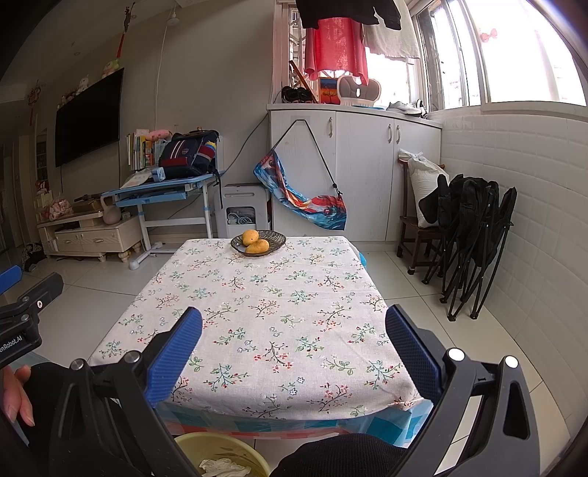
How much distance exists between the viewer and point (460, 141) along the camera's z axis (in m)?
1.011

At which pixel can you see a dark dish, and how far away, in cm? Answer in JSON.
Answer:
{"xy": [274, 243], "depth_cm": 60.5}

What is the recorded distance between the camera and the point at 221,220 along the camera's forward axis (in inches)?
56.61

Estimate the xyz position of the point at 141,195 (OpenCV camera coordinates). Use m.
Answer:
(-0.955, -0.321, 1.158)

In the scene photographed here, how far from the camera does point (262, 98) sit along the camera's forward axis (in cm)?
133.3

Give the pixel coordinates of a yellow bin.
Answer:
[220, 455]

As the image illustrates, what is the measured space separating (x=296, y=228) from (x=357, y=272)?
0.994 m

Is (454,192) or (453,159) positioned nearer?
(454,192)

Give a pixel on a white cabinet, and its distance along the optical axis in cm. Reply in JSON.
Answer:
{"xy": [353, 164], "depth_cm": 131.4}

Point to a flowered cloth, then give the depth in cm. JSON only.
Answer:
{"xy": [264, 316], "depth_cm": 36.1}

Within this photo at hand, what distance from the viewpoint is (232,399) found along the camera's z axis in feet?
0.716

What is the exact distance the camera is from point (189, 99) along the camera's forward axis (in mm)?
1294

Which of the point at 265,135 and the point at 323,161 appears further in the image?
the point at 265,135

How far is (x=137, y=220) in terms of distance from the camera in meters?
1.461

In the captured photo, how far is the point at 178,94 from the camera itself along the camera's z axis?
126.4cm

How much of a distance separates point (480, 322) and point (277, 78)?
1986 millimetres

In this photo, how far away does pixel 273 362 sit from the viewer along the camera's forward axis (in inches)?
10.55

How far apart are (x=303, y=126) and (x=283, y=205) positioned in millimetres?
515

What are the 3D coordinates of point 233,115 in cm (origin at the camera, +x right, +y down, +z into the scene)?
(-43.0, -93.1, 137.3)

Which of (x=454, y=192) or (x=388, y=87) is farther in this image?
(x=388, y=87)

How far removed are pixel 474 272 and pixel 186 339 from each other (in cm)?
124.6
